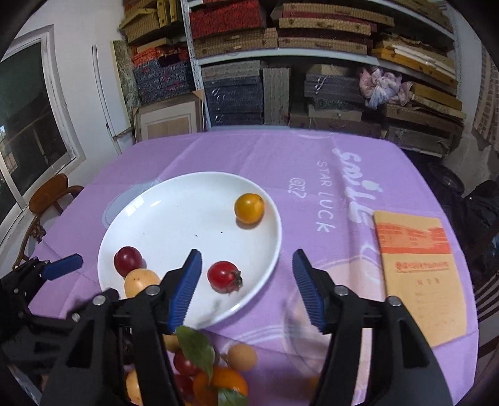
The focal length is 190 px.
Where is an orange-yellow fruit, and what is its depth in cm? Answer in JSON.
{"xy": [248, 207], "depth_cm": 23.7}
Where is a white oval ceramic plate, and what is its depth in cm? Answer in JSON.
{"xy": [184, 213], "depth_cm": 29.4}
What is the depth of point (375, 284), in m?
0.173
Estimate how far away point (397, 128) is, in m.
0.823
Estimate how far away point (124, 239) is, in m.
0.251
